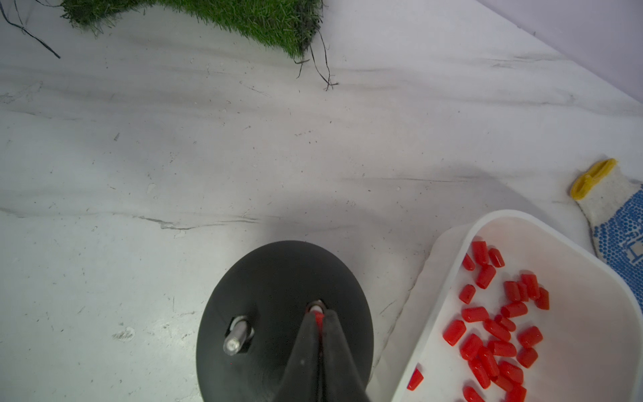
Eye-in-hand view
Question: Please report the distance between the lens and the spot at pixel (251, 136). (Unit: m) Round it.
Answer: 0.25

Question: Please report the distance between the lens and the spot at pixel (219, 343). (Unit: m) Round it.
Answer: 0.12

Question: Please report the distance between the lens and the spot at pixel (476, 339). (Unit: m) Round it.
Answer: 0.22

Question: Please report the distance between the lens and the spot at pixel (140, 226). (Unit: m) Round it.
Answer: 0.22

Question: Please report the distance between the lens and the spot at pixel (145, 383). (Unit: m) Round it.
Answer: 0.20

Question: Please report the distance between the lens and the spot at pixel (435, 152). (Unit: m) Round it.
Answer: 0.26

Question: Checking: how far is the spot at pixel (218, 197) from my camera right now, in m? Round it.
Answer: 0.23

